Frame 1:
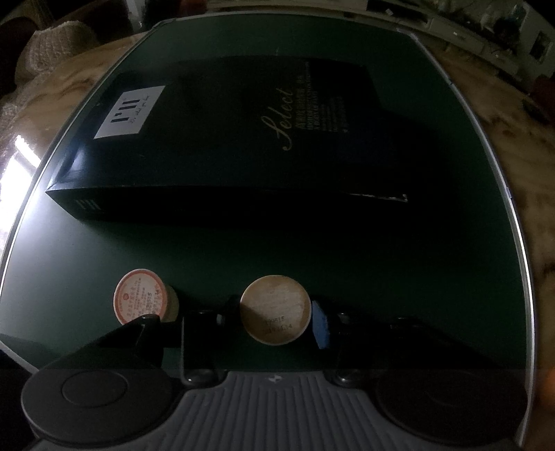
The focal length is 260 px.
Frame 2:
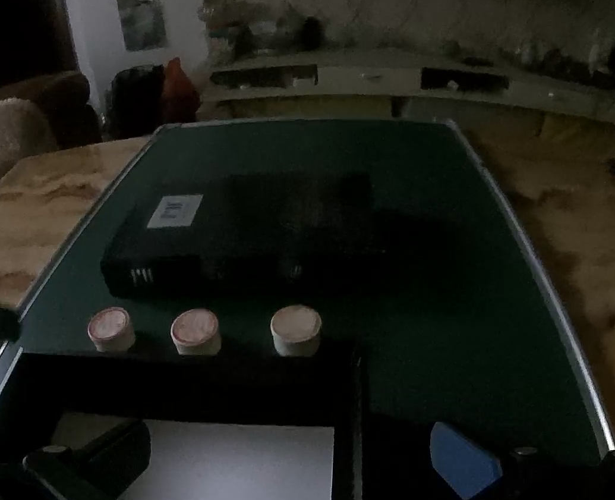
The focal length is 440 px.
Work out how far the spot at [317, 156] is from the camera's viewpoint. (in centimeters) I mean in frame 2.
Maybe 65.9 cm.
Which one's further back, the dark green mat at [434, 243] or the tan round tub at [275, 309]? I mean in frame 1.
Farther: the dark green mat
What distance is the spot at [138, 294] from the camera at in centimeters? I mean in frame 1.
Its depth is about 14.1 cm.
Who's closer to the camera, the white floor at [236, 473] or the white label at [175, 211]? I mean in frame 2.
The closer one is the white floor.
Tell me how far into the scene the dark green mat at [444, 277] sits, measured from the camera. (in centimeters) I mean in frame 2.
About 42.3 cm from the camera.
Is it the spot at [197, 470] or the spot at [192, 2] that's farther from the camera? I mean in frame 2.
The spot at [192, 2] is the more distant one.
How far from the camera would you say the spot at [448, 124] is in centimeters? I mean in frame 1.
Roughly 24.0 cm from the viewpoint.
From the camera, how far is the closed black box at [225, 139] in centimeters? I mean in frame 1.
About 15.7 cm.
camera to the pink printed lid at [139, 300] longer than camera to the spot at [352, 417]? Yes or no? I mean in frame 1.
yes
